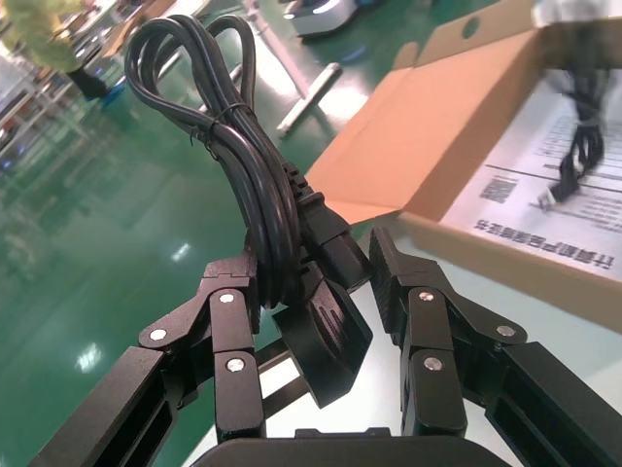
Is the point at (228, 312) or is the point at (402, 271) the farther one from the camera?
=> point at (402, 271)
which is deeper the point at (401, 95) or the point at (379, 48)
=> point at (379, 48)
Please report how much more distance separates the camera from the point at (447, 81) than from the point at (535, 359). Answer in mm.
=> 366
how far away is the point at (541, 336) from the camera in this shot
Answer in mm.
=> 293
